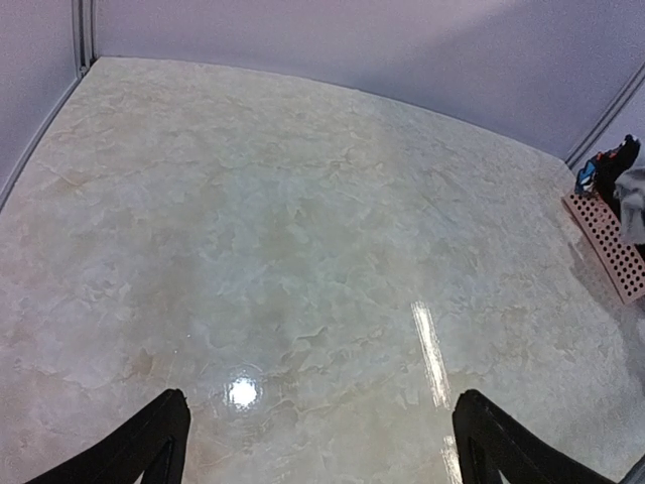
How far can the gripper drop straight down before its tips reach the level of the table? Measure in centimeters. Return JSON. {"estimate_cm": 15.7}
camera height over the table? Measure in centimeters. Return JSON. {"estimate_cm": 25.8}
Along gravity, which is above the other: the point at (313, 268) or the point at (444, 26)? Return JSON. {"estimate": "point at (444, 26)"}
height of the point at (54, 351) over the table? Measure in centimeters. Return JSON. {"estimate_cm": 0.0}
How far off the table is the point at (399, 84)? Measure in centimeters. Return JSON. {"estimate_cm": 2.3}
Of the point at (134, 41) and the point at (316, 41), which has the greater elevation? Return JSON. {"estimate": "point at (316, 41)"}
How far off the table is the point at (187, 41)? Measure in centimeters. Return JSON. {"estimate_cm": 2.5}
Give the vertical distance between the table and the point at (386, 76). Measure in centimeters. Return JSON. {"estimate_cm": 3.1}
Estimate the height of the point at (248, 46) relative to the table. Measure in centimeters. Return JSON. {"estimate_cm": 2.9}
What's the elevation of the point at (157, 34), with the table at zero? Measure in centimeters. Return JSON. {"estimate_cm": 3.4}
